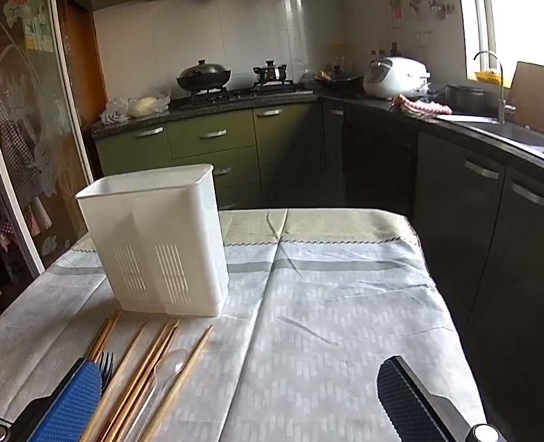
Operator: Is the spot at <206, 247> further away from the camera than the spot at <426, 41>?
Robot: No
Operator: Quick one: depth of the spot at <385, 23> (feet)?
Robot: 5.8 feet
Operator: Does the spot at <131, 19> or the spot at <314, 35> sit farther from the camera?
Robot: The spot at <314, 35>
Operator: Need to know if the spot at <278, 242> is further from the camera than the spot at <189, 187>.
Robot: Yes
Operator: Estimate the true distance between the spot at <385, 23> and the spot at <206, 247>. Answer in feet.
Robot: 6.9 feet
